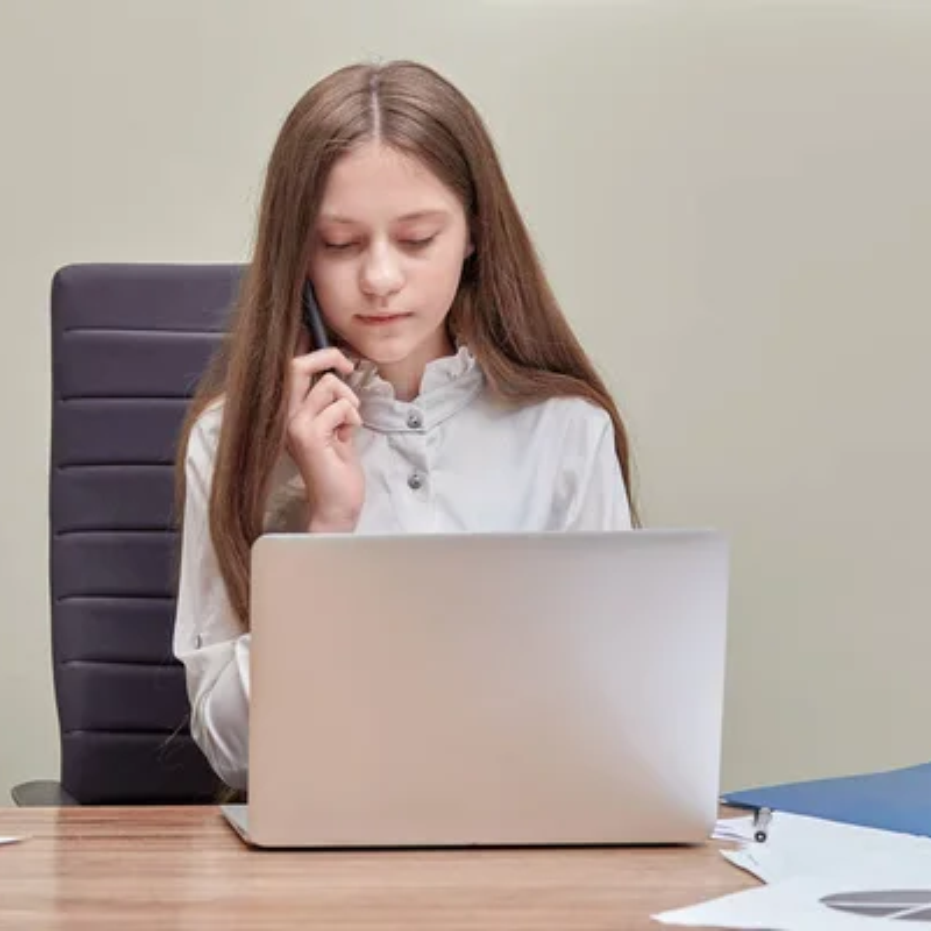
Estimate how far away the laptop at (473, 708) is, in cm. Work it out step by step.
Edge pixels: (251, 692), (724, 686)
True span ~ 35.2 cm
Apparent span = sqrt((724 - 251)**2 + (692 - 686)**2) = 473 px
Focal length ~ 3340 px
Distance = focal length * true span / apparent span = 3340 * 35.2 / 473 = 248.6 cm
